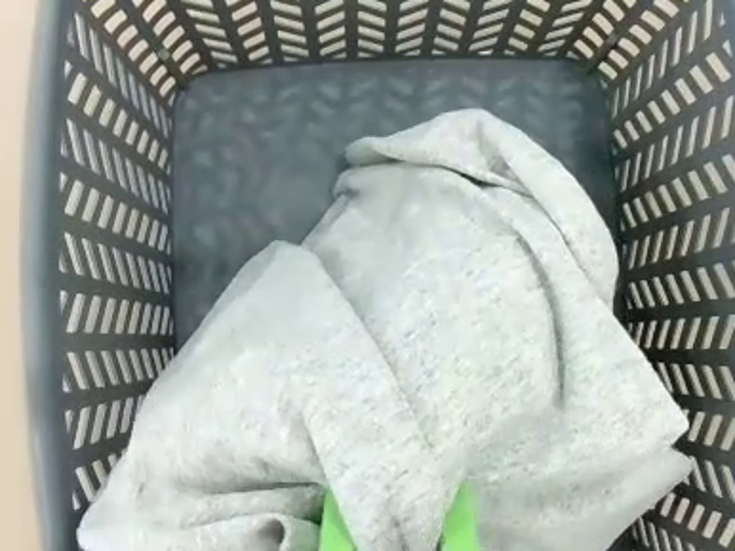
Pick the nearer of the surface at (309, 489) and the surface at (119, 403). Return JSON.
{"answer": "surface at (309, 489)"}

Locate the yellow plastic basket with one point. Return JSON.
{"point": null}

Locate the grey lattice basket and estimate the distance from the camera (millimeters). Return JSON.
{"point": [88, 224], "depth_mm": 213}

